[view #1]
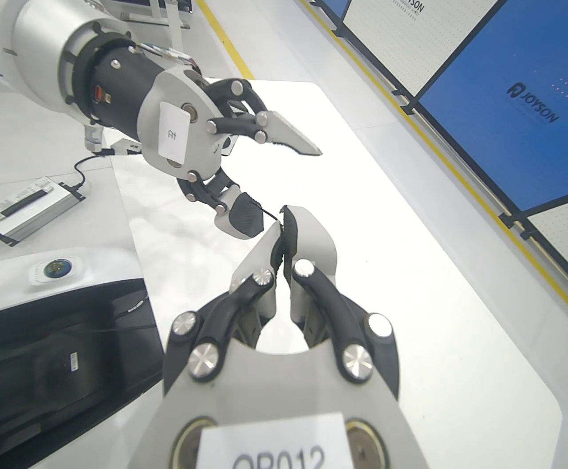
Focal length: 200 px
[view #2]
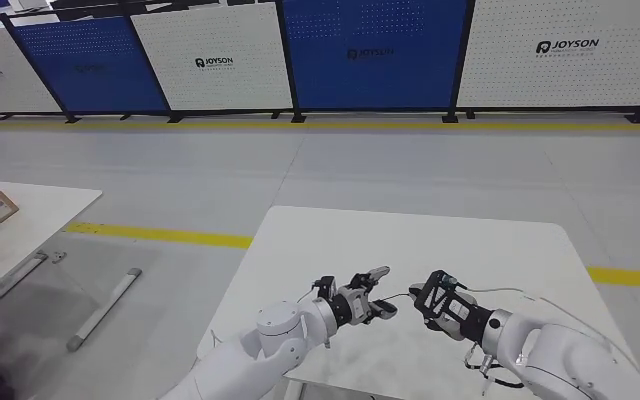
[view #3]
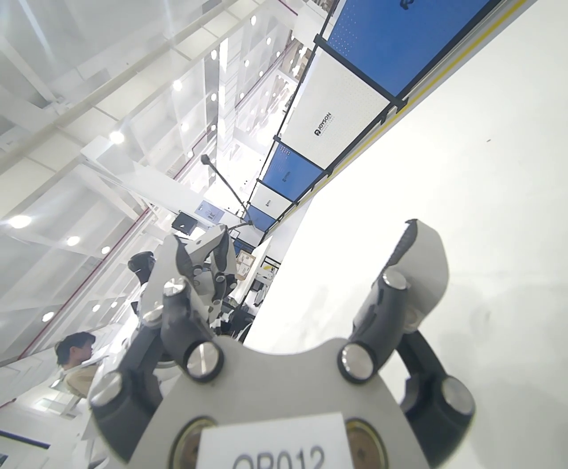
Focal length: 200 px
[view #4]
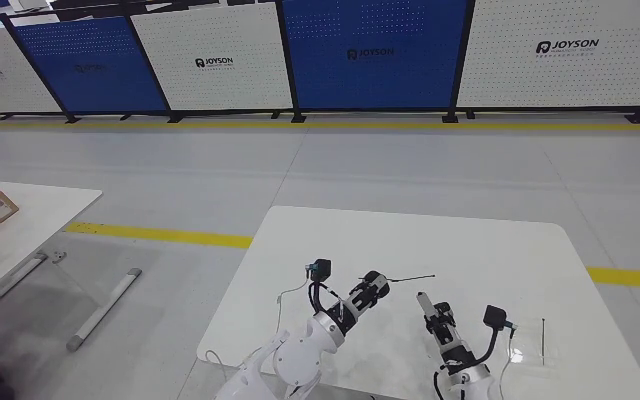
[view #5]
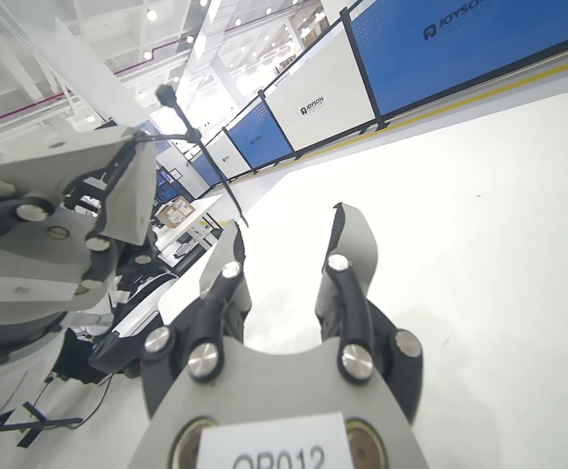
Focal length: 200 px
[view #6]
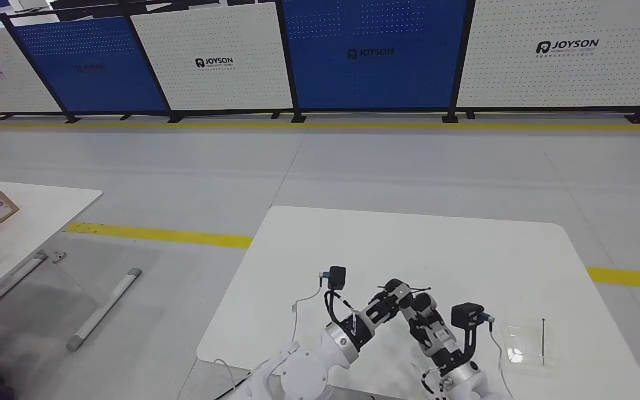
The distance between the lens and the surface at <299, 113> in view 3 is 237.4 cm.
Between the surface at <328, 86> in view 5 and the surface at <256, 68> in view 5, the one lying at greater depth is the surface at <256, 68> in view 5.
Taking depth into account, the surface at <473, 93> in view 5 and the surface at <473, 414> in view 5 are 213.4 cm apart.
